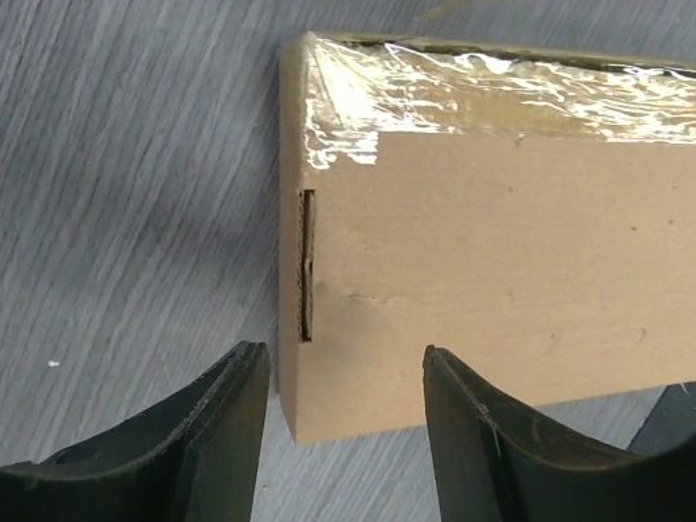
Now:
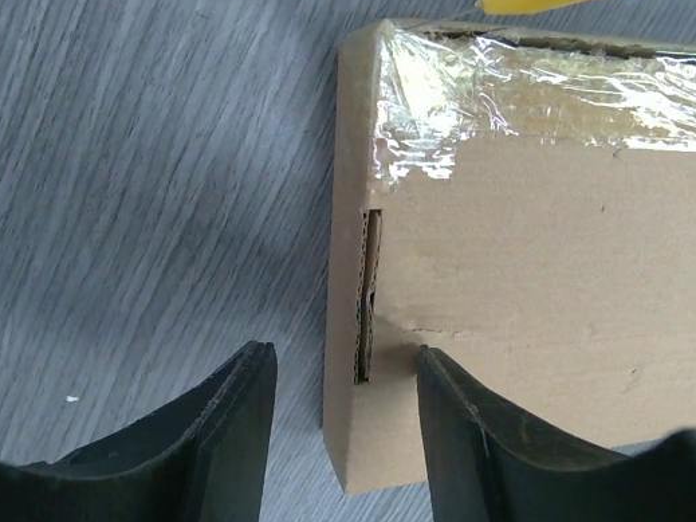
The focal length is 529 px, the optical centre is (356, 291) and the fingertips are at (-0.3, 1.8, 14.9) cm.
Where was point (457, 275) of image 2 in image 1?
[385, 248]
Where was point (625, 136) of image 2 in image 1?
[525, 127]
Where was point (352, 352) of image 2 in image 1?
[294, 314]
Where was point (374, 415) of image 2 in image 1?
[319, 371]
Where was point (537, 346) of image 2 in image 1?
[462, 312]
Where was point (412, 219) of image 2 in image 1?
[342, 198]
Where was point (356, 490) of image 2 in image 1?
[305, 441]
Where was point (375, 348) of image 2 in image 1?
[316, 311]
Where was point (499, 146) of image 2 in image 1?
[414, 136]
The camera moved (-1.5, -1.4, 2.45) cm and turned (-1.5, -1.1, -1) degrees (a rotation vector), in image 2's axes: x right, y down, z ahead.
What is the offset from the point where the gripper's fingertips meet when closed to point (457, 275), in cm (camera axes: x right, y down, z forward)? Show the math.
Match in image 1: (385, 248)
Lens distortion: small
Corrected for the turn = (385, 248) rotated by (1.5, 1.1, 1) degrees = (396, 235)
Parallax in x = 396 - 457 = -61 px
Pixels from centre = 396 - 356 = 40 px
Depth = (focal length * move right - pixels from centre * move ahead) / parallax = (529 * (-1.5) - 40 * 2.45) / (-61) = (-793.5 - 98) / (-61) = -891.5 / (-61) = 14.6 cm
Right of the camera = (x - centre x) * depth / focal length = (457 - 356) * 14.6 / 529 = 2.8 cm
Down from the camera = (y - centre y) * depth / focal length = (275 - 291) * 14.6 / 529 = -0.4 cm
From the fingertips = (right, down, depth) - fingertips = (2.8, -0.4, 14.6) - (-0.3, 1.8, 14.9) = (3.1, -2.2, -0.3) cm
Between the fingers? maybe
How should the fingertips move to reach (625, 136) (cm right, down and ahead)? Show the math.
Match in image 1: (525, 127)
Lens distortion: small
Corrected for the turn = (525, 127) rotated by (1.5, 1.1, 1) degrees = (541, 114)
Parallax in x = 541 - 625 = -84 px
Pixels from centre = 541 - 356 = 185 px
Depth = (focal length * move right - pixels from centre * move ahead) / parallax = (529 * (-1.5) - 185 * 2.45) / (-84) = (-793.5 - 453.25) / (-84) = -1246.75 / (-84) = 14.8 cm
Right of the camera = (x - centre x) * depth / focal length = (625 - 356) * 14.8 / 529 = 7.5 cm
Down from the camera = (y - centre y) * depth / focal length = (136 - 291) * 14.8 / 529 = -4.3 cm
From the fingertips = (right, down, depth) - fingertips = (7.5, -4.3, 14.8) - (-0.3, 1.8, 14.9) = (7.8, -6.1, -0.1) cm
Between the fingers? no
